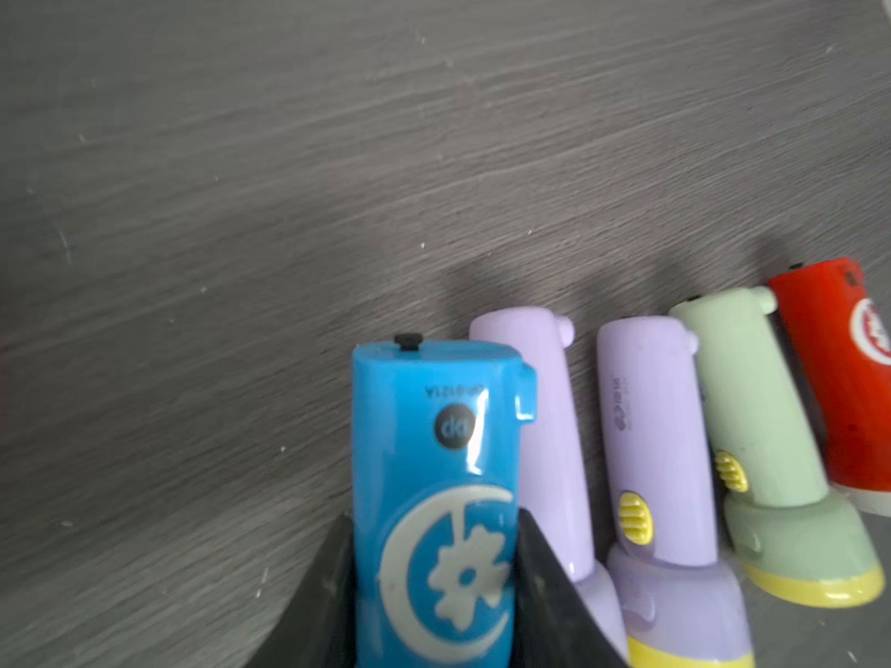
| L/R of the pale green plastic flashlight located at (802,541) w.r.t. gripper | Right |
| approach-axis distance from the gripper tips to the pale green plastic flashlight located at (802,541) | 0.034 m |
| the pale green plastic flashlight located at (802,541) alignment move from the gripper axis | Right: 0.150 m / down: 0.054 m |
